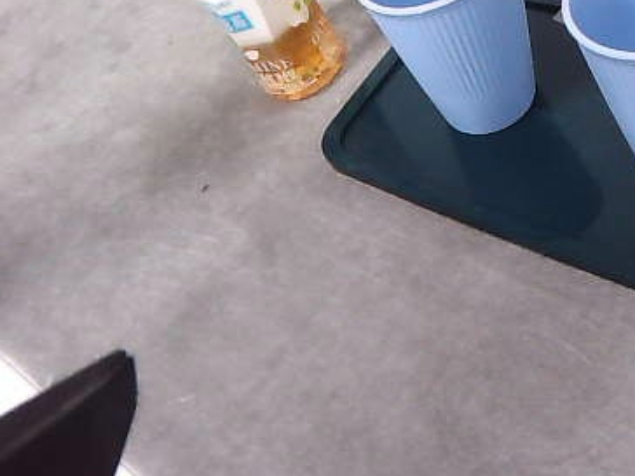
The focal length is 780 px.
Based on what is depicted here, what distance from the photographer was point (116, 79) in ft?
2.128

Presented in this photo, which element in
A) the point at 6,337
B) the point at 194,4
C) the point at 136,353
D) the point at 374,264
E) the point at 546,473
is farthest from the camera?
the point at 194,4

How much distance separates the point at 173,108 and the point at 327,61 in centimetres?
13.6

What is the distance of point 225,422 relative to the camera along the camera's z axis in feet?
1.359

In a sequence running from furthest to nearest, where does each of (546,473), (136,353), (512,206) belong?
(136,353) → (512,206) → (546,473)

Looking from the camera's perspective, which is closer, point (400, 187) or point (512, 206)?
point (512, 206)

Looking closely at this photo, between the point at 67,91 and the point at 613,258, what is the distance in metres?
0.484

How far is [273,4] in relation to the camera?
0.470 m

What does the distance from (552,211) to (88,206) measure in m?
0.330

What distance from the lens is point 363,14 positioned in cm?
55.2

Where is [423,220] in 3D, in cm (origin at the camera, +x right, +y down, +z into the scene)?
(5.7, -0.9, 42.6)

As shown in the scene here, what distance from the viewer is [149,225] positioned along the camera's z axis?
52.8 centimetres

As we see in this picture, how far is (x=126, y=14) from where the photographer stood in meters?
0.702

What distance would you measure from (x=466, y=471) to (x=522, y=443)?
0.088 feet

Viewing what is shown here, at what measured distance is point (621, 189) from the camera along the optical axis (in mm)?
375

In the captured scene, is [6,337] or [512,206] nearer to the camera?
[512,206]

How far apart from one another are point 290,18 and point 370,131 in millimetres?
86

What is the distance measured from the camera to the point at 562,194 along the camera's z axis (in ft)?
1.278

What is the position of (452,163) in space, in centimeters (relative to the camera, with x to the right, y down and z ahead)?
(7.6, -4.2, 43.5)

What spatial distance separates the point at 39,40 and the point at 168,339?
40.5 centimetres

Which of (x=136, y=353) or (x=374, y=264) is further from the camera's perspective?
(x=136, y=353)

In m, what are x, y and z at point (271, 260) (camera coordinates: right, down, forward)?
(-0.026, 0.013, 0.462)

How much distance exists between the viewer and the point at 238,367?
43.0 centimetres
